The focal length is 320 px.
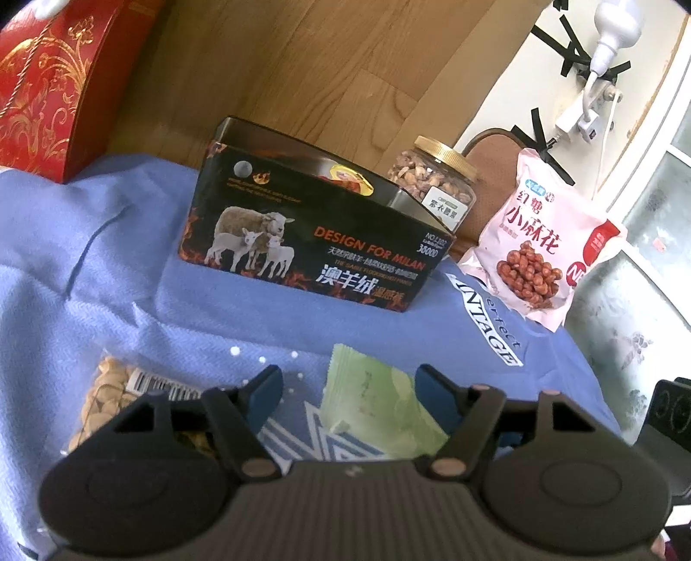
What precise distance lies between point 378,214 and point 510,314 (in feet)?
0.981

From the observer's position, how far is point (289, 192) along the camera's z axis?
188 mm

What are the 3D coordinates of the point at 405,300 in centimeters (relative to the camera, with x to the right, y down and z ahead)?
(4.6, 0.4, 28.3)

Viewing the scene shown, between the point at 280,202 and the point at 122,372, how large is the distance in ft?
0.437

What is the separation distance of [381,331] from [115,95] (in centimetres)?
33.9

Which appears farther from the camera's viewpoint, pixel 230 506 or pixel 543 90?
pixel 543 90

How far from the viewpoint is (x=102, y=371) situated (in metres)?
0.104

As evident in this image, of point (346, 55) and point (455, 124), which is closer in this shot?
point (346, 55)

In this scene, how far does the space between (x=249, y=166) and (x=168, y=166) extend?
6.55 inches

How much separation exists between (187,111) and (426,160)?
0.279 meters

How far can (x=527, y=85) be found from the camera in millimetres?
357

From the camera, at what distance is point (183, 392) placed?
12.2 cm

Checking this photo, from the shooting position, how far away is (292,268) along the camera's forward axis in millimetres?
225

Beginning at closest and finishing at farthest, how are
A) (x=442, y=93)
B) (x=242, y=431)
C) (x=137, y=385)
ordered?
(x=242, y=431) → (x=137, y=385) → (x=442, y=93)

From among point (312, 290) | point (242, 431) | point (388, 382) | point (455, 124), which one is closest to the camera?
point (242, 431)

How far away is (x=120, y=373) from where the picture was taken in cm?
10.7

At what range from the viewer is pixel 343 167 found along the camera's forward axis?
0.304m

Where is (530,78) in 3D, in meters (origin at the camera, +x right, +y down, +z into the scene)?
(0.267, -0.330, 0.349)

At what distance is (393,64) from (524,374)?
15.24 inches

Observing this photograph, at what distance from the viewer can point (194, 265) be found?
19.6 centimetres

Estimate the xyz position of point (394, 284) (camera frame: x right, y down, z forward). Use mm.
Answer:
(34, -9, 265)

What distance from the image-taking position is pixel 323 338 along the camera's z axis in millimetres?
207

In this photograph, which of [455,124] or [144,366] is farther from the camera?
[455,124]
